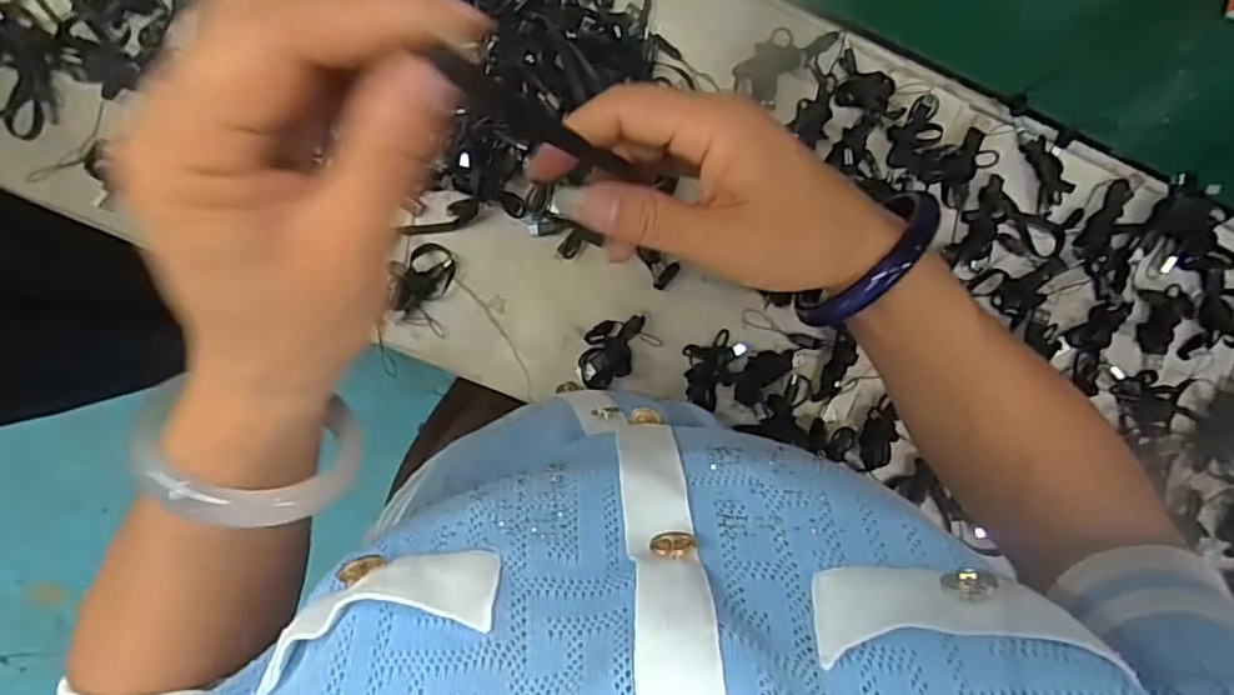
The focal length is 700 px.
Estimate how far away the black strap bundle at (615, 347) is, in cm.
51.8
